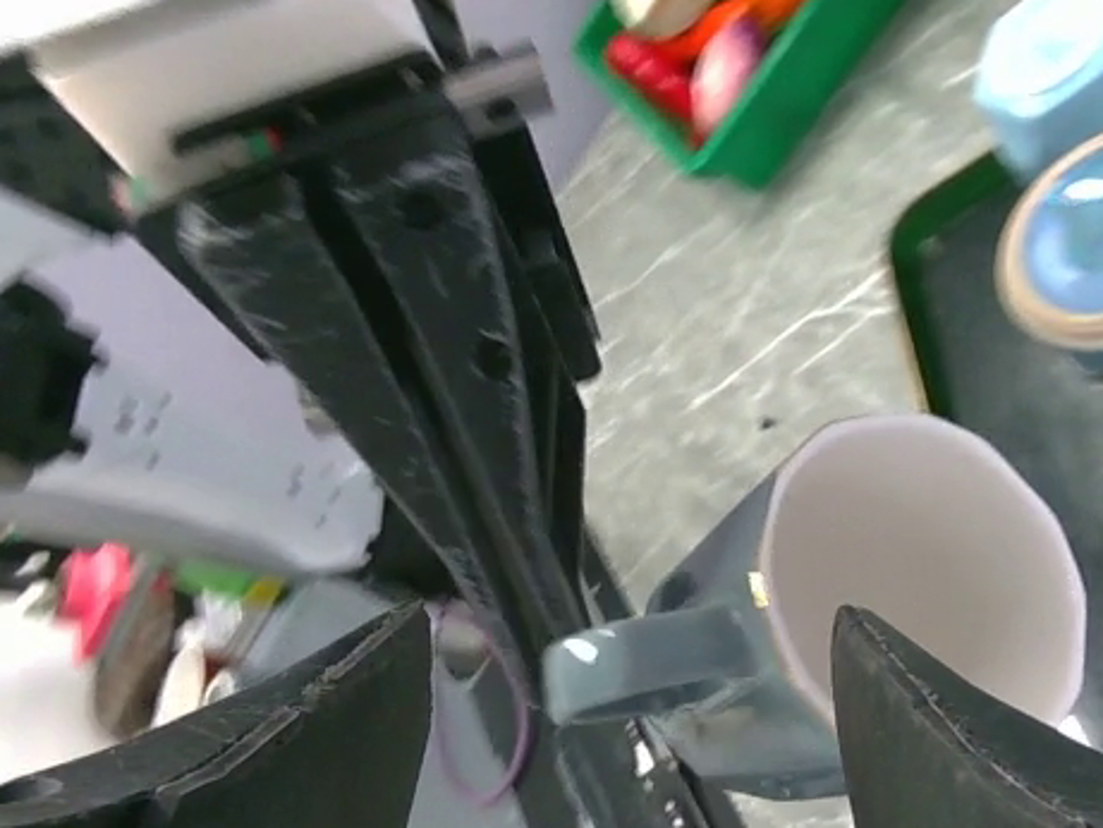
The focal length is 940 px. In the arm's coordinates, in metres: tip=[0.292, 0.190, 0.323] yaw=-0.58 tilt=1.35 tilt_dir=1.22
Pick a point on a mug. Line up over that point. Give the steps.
Mug: pixel (910, 587)
Spot straight below the gripper: (803, 669)
Error right in the picture ≈ 0.003 m
Error up in the picture ≈ 0.023 m
Picture right, in the arm's axes = (cos(yaw), sin(yaw)) = (cos(-0.58), sin(-0.58)) = (0.836, -0.548)
Picture up, in the arm's axes = (-sin(yaw), cos(yaw)) = (0.548, 0.836)
Move = error right × picture right + error up × picture up = 0.003 × (0.836, -0.548) + 0.023 × (0.548, 0.836) = (0.015, 0.018) m
Goal = tip + move = (0.292, 0.190) + (0.015, 0.018) = (0.307, 0.208) m
Length of the move = √(0.015² + 0.018²) = 0.023 m
Already lined up (within 0.02 m)? 0.023 ≥ 0.02, so no
